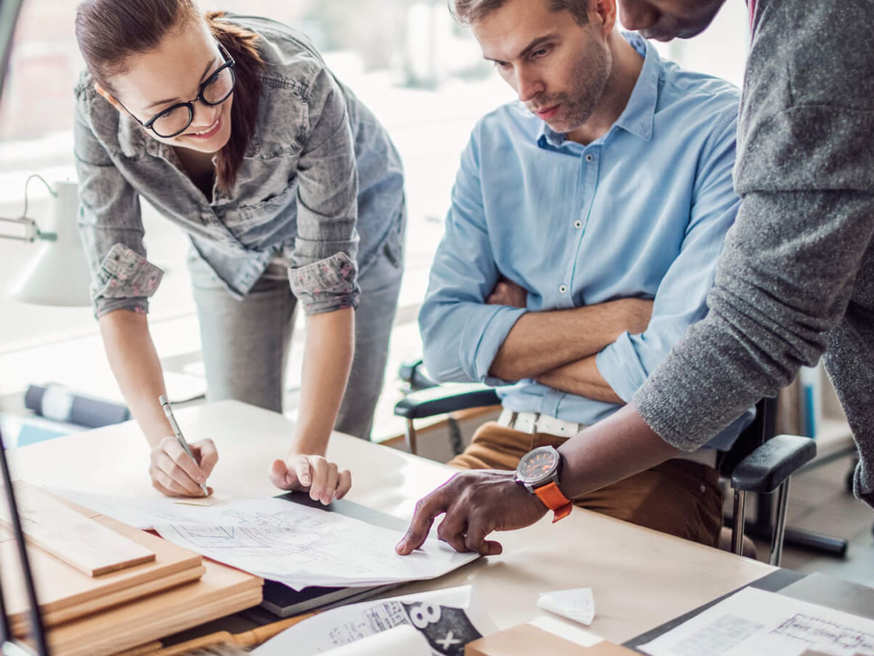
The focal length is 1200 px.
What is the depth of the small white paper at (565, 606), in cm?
118.8
